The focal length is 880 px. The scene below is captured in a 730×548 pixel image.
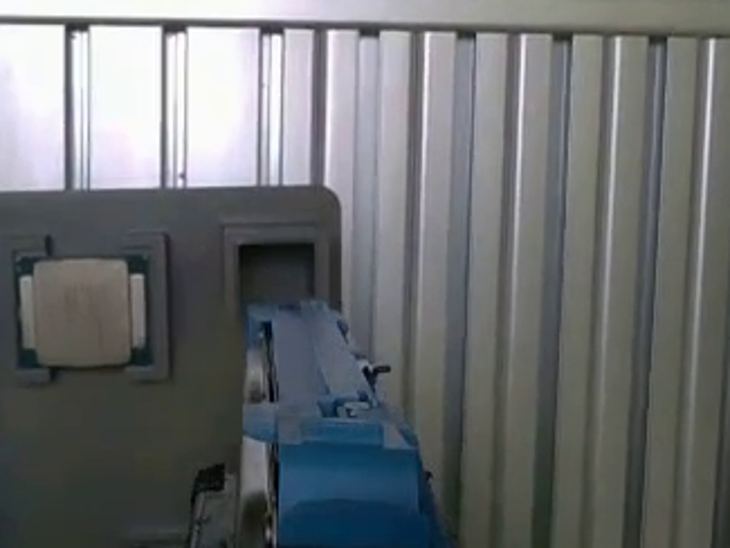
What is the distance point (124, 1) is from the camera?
0.341 meters

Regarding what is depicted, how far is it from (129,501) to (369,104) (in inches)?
7.56

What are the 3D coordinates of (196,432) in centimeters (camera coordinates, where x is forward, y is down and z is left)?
(35.8, 6.5, 6.9)

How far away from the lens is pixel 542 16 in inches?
14.54

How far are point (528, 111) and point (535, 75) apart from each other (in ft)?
0.049

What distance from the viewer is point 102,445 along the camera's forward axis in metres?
0.353

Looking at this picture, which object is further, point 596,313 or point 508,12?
point 596,313

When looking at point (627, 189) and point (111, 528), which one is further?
point (627, 189)

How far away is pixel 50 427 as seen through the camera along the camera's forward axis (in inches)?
13.72

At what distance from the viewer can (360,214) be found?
0.368 metres

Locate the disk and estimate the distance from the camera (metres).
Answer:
[257,531], 0.115 metres

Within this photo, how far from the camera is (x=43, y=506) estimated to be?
1.158 feet

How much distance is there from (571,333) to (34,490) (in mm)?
234

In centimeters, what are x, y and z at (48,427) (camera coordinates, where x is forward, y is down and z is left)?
(34.8, 6.3, 12.9)

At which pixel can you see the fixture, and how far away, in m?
(88, 466), 0.353 m

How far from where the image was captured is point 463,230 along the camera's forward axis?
1.236 feet

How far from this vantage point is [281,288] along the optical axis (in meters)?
0.356

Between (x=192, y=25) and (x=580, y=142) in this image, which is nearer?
(x=192, y=25)

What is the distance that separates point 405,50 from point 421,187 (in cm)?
5.7
